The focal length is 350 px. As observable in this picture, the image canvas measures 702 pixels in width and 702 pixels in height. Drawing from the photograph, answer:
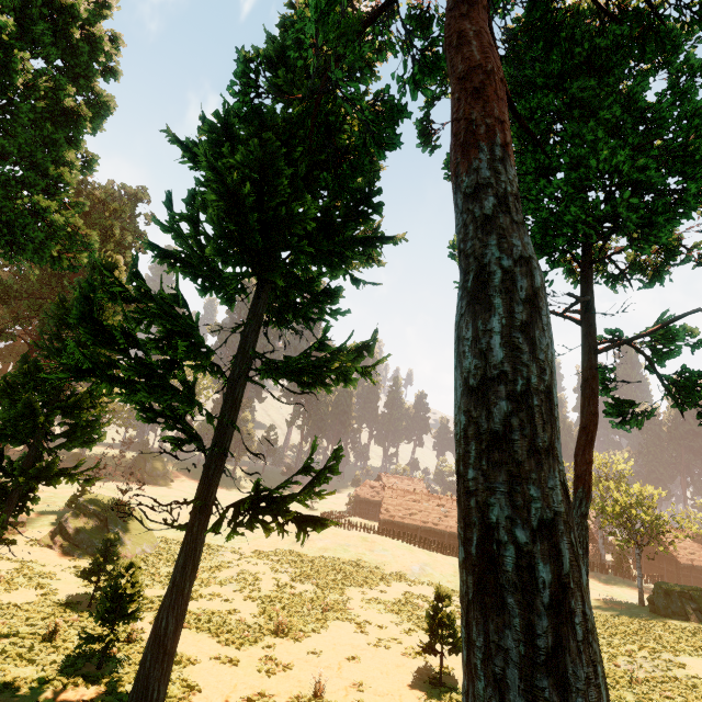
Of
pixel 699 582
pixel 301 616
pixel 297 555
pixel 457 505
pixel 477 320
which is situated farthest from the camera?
pixel 699 582

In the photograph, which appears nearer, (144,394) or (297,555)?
(144,394)

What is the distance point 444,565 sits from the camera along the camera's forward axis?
37938 mm

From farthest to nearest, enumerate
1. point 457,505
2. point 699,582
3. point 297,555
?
point 699,582 → point 297,555 → point 457,505

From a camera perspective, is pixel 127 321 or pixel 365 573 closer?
pixel 127 321

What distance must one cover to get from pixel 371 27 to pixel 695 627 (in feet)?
131

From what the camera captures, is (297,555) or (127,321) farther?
(297,555)

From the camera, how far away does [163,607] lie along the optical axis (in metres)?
10.4

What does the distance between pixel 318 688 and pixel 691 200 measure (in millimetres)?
20366

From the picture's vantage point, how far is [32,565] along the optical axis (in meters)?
22.3

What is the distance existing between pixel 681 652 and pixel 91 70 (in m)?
38.2

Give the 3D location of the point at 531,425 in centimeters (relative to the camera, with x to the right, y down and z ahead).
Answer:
(149, 61, 290)

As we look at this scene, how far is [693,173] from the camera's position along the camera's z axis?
922 cm

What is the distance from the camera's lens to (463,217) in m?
4.31

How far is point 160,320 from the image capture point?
38.9 ft

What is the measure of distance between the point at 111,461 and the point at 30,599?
53.7 m

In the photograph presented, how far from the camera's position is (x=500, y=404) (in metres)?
2.99

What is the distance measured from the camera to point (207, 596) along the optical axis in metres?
21.8

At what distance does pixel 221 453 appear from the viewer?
11797 millimetres

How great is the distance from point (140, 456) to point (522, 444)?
71.9m

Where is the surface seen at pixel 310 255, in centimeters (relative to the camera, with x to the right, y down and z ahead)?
(-158, -378, 1383)

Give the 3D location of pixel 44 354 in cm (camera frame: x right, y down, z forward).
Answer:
(-1443, 18, 1652)

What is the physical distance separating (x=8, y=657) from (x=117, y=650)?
3.49m
